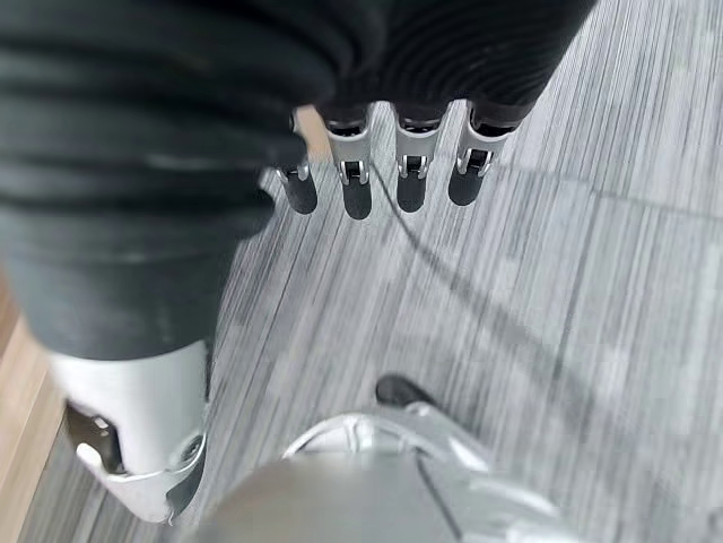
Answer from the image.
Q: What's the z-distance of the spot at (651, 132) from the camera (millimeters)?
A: The spot at (651, 132) sits about 667 millimeters away.
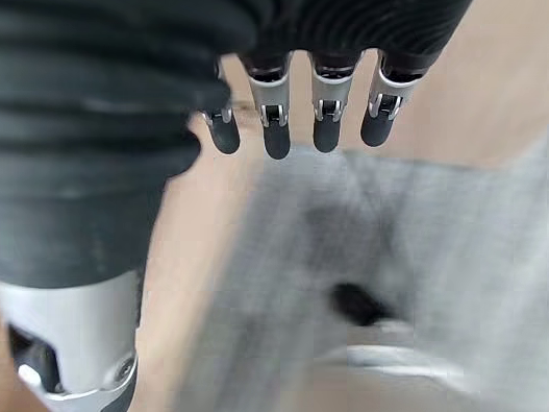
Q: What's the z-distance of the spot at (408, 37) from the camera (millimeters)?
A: The spot at (408, 37) sits about 80 millimeters away.
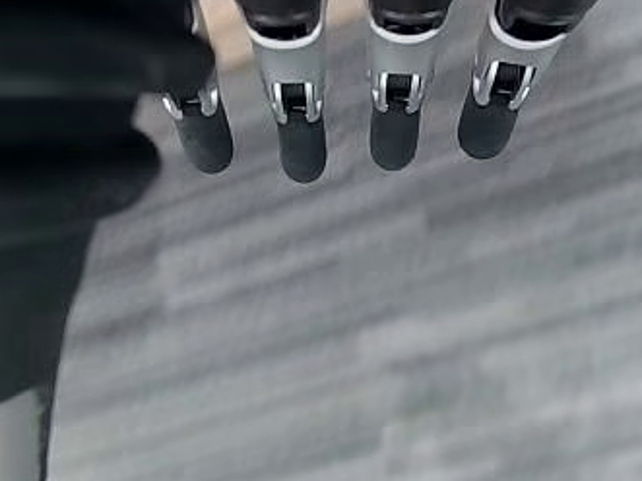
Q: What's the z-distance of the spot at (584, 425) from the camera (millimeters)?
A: The spot at (584, 425) sits about 604 millimeters away.
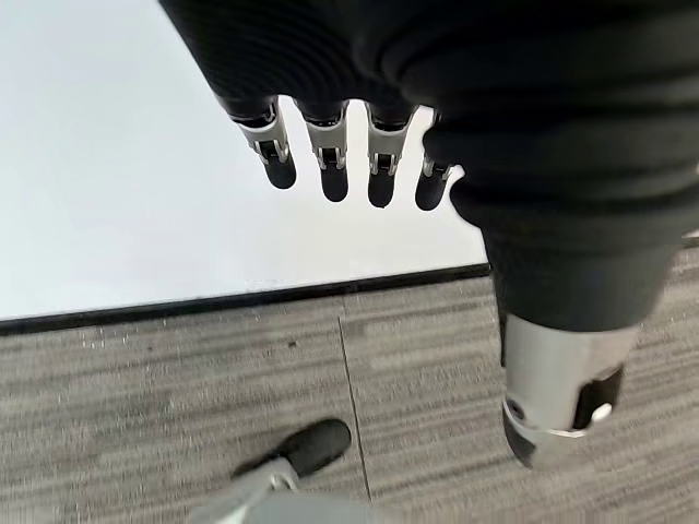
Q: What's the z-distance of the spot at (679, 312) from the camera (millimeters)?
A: The spot at (679, 312) sits about 741 millimeters away.
